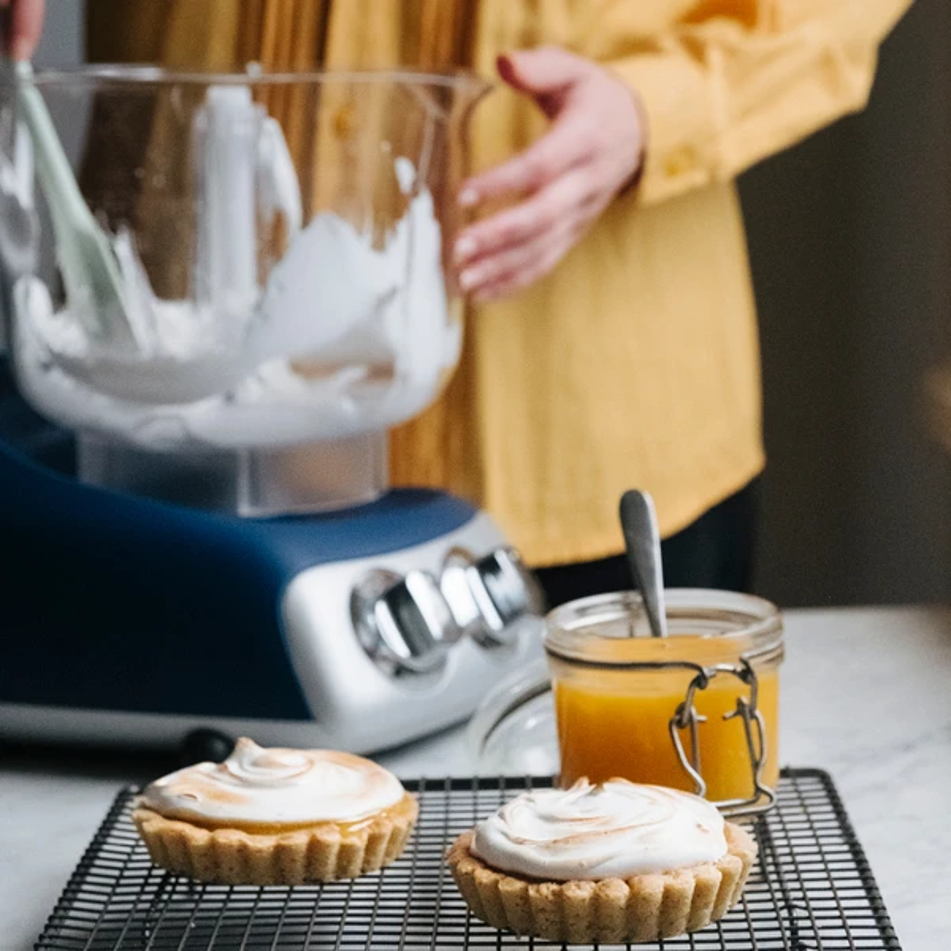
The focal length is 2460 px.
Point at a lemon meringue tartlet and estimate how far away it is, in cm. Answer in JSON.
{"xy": [604, 863], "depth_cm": 79.1}
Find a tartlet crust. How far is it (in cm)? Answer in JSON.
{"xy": [606, 896], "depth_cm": 78.1}
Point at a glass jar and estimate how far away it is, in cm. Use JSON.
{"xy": [669, 693], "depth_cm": 91.3}
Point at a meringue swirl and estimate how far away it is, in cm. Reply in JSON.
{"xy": [276, 788], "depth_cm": 86.4}
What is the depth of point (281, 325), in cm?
101.6
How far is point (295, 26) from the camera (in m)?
1.31
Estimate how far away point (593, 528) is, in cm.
134.6
